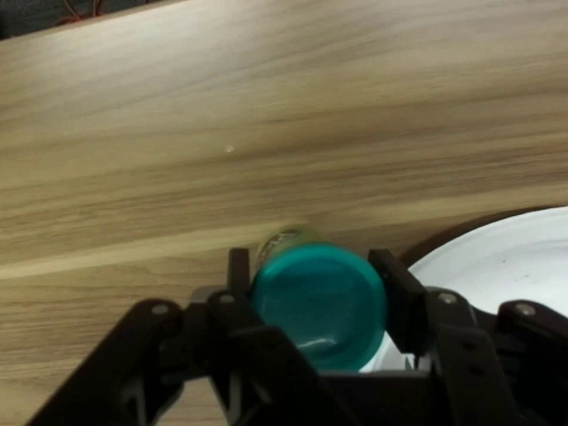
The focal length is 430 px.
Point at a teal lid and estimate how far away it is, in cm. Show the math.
Location: (317, 293)
Edge pixels: (276, 255), (377, 348)
Apparent size = √((377 − 276)² + (348 − 255)²) = 137 px
True size ≈ 4.8 cm
Distance = focal length × true size ÷ apparent size = 430 × 4.8 ÷ 137 = 15.1 cm
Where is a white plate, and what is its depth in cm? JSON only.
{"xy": [533, 258], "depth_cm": 22.7}
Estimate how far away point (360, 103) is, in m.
0.214
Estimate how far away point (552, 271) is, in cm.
22.9
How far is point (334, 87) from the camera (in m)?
0.212
